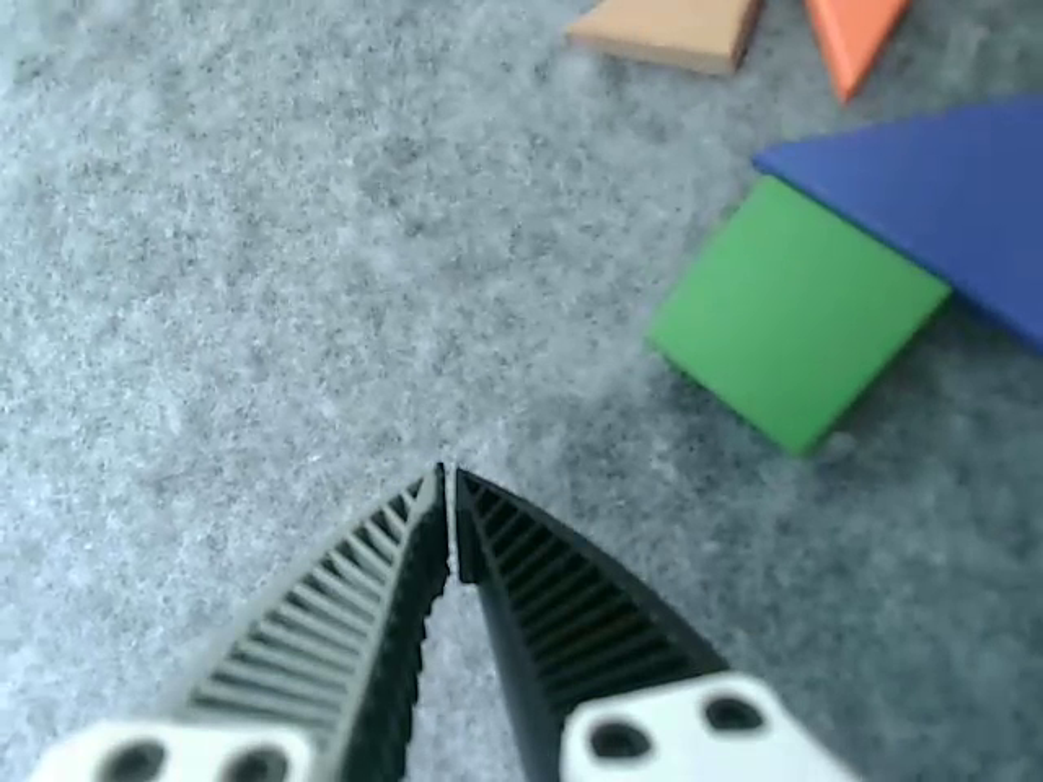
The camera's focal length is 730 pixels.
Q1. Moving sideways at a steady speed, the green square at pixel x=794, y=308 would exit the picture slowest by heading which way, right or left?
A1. left

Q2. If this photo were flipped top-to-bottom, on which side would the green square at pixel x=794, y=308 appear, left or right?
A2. right

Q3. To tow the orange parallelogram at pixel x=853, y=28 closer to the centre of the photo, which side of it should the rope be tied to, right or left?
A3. left

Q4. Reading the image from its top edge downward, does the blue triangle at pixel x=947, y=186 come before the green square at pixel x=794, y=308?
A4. yes

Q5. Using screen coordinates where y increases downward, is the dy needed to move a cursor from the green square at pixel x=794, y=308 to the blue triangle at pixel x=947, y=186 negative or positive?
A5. negative

